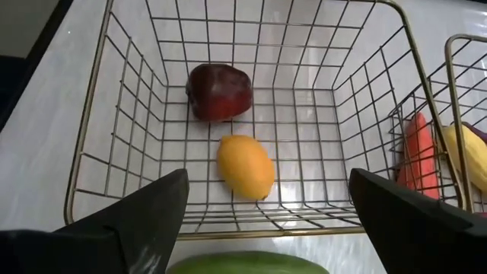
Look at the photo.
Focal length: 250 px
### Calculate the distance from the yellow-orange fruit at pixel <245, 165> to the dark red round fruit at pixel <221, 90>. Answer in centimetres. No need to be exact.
approx 9 cm

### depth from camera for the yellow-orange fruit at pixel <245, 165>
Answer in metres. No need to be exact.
Looks like 0.26 m.

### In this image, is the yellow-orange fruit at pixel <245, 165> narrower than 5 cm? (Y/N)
N

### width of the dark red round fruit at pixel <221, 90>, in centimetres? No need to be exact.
It's about 8 cm across.

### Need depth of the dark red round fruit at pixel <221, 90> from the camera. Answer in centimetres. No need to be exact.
27 cm from the camera.

